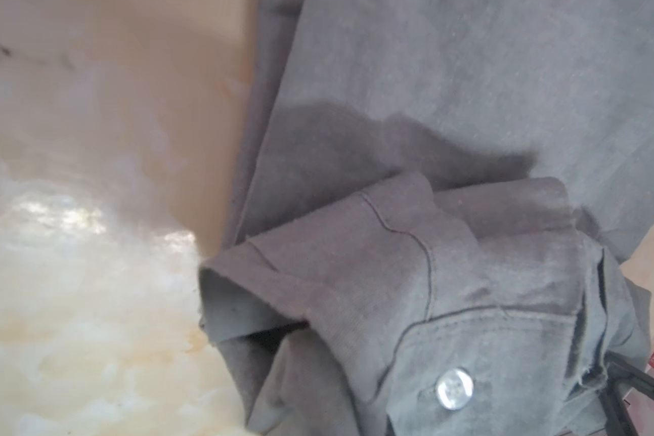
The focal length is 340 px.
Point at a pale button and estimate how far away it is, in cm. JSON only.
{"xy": [453, 387], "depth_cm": 11.4}
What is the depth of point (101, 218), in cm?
9.5
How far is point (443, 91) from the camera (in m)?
0.115
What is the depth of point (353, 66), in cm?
10.0
